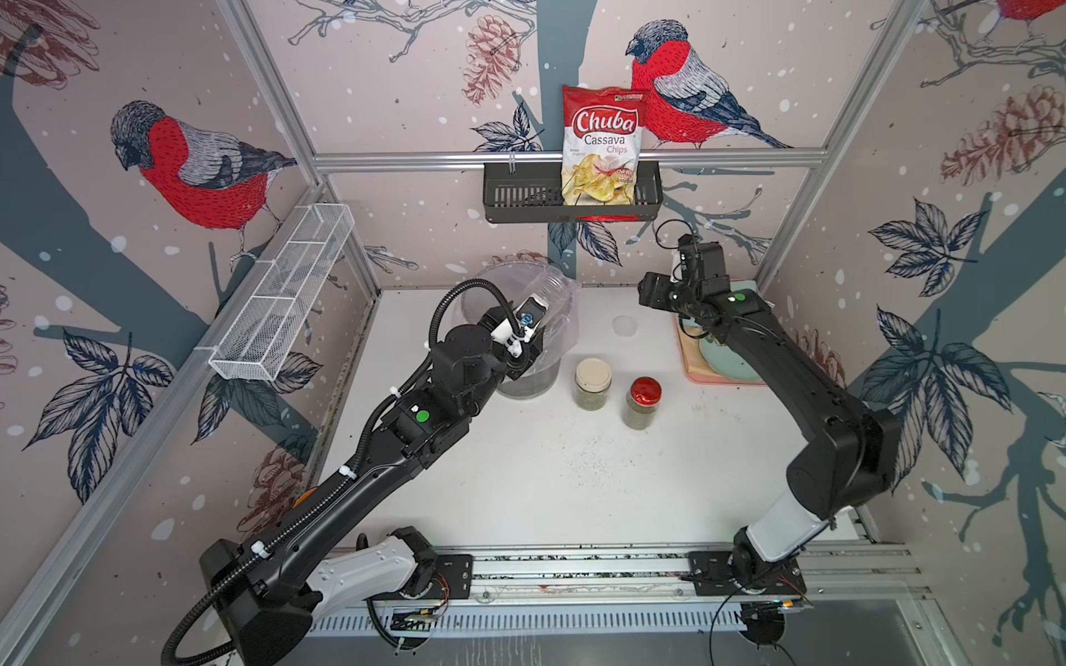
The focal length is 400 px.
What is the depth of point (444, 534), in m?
0.809
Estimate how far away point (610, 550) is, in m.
0.783
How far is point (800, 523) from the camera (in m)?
0.539
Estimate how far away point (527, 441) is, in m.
0.922
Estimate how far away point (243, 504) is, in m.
0.750
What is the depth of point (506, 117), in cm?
91.7
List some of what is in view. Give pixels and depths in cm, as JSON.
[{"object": "clear plastic jar lid", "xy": [623, 326], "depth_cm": 115.4}, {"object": "Chuba cassava chips bag", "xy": [602, 125], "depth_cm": 85.8}, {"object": "jar with red lid", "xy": [644, 390], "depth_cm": 86.3}, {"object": "metal mesh trash bin", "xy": [541, 383], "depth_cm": 96.6}, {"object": "jar with beige lid", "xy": [592, 374], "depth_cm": 91.0}, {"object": "aluminium base rail", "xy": [504, 572], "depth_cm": 76.2}]
